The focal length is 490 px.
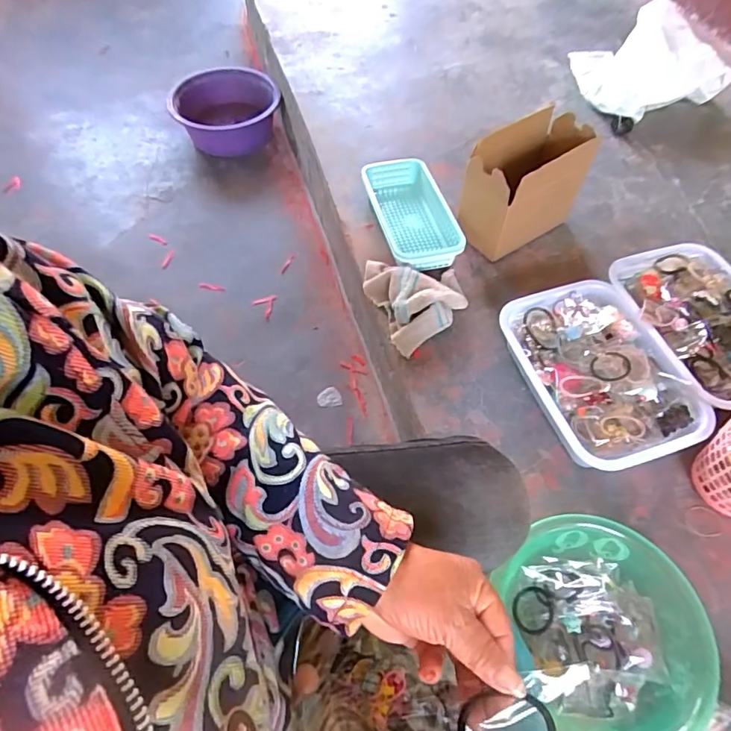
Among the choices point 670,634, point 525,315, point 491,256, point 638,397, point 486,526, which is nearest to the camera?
point 486,526

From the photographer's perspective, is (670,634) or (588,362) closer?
(670,634)

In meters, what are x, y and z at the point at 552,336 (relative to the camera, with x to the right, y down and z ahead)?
(0.283, -0.045, 0.742)

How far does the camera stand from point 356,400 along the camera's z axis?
3.144 ft

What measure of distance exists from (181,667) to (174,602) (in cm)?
2.5

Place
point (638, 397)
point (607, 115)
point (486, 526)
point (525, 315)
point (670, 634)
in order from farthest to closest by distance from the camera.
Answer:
point (607, 115) → point (525, 315) → point (638, 397) → point (670, 634) → point (486, 526)

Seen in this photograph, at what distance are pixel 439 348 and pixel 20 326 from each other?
2.221 ft

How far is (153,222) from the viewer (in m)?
1.240

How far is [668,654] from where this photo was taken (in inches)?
22.10

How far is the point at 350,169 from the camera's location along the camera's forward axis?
1004 mm

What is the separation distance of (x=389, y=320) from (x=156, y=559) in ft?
2.182

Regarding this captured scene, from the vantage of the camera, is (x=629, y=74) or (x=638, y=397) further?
(x=629, y=74)

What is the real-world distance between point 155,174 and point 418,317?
95.3cm

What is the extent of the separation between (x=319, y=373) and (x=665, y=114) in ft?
3.314

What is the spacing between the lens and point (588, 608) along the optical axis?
565mm

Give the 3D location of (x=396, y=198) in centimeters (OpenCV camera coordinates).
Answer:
(6.4, -34.5, 101.5)

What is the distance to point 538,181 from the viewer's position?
77.2cm

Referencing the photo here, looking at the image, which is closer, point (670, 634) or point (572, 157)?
point (670, 634)

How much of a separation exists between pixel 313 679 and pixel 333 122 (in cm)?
109.8

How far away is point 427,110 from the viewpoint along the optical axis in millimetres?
1131

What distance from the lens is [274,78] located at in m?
1.380

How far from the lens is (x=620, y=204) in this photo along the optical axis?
3.261 ft

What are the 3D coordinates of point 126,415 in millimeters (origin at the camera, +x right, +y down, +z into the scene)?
(-112, 23, 230)
